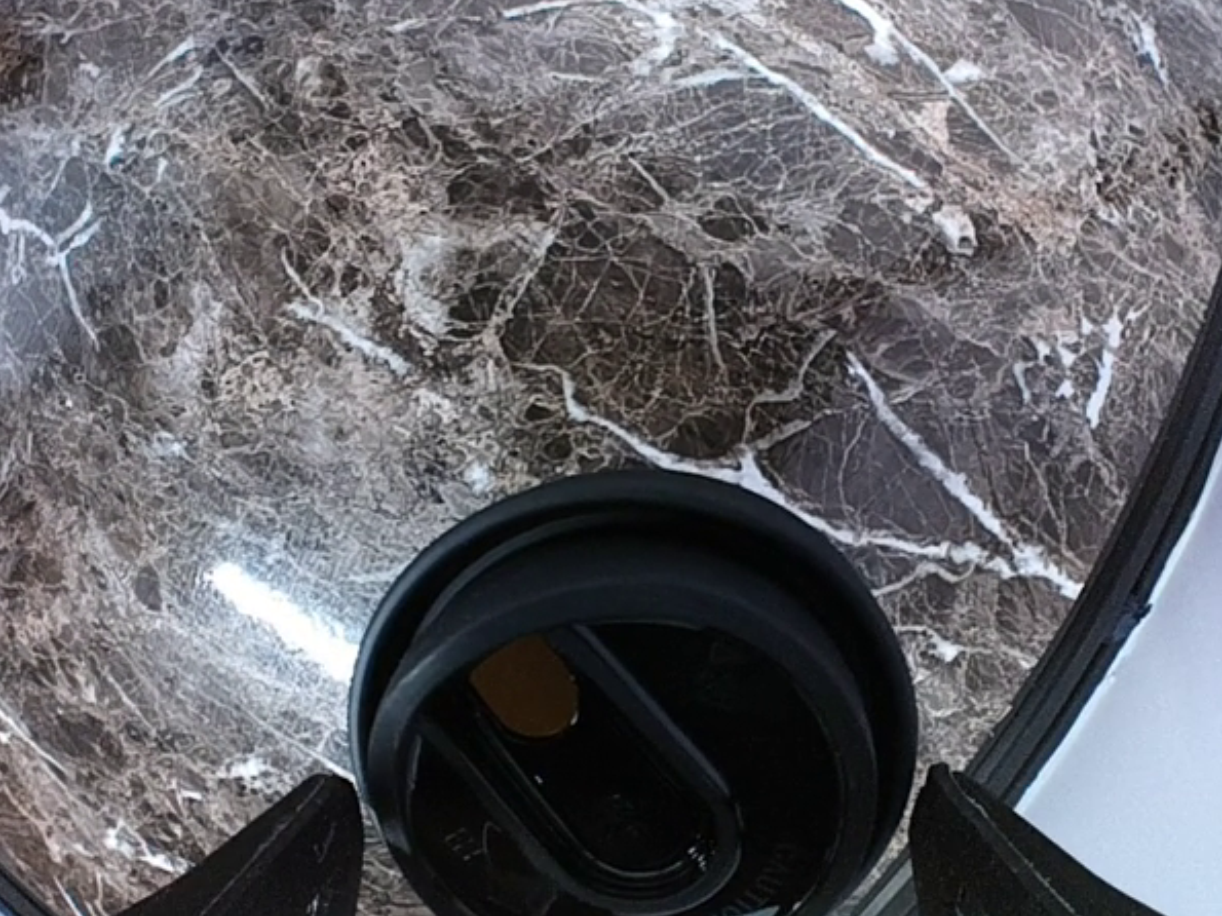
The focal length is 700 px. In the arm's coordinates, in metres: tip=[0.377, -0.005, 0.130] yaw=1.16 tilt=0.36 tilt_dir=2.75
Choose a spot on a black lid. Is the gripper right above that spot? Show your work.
Black lid: pixel (701, 787)
Where the gripper would land: (636, 822)
Offset right in the picture ≈ 0.010 m
Offset up in the picture ≈ 0.011 m
Picture right, in the arm's axes = (cos(yaw), sin(yaw)) = (cos(1.16), sin(1.16)) = (0.399, 0.917)
Picture up, in the arm's axes = (-sin(yaw), cos(yaw)) = (-0.917, 0.399)
Move = offset right · picture right + offset up · picture up = 0.010 · (0.399, 0.917) + 0.011 · (-0.917, 0.399) = (-0.006, 0.014) m
Target = tip + move = (0.377, -0.005) + (-0.006, 0.014) = (0.371, 0.009) m
Distance to move = √((-0.006)² + 0.014²) = 0.015 m
Lined up (within 0.02 m)? 0.015 < 0.02, so yes
